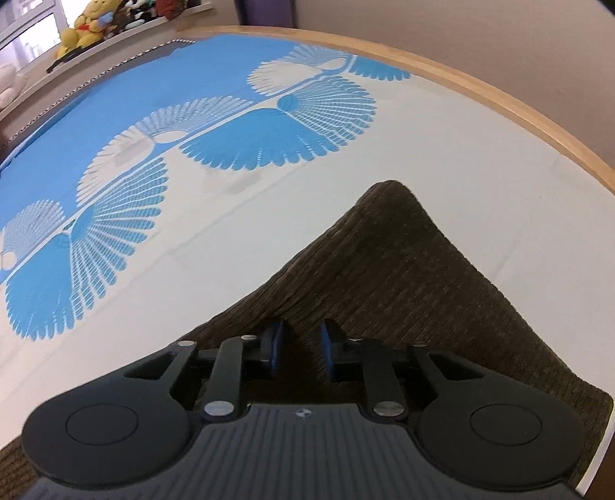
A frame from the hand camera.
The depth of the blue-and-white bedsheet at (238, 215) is 22.8 cm.
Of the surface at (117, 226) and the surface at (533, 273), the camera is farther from the surface at (117, 226).
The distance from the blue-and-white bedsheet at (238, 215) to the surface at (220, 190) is 4.1 cm.
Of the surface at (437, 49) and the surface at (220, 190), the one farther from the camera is the surface at (437, 49).
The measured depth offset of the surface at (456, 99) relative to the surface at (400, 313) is 17.1 cm.
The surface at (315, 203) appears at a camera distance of 22.6 cm.
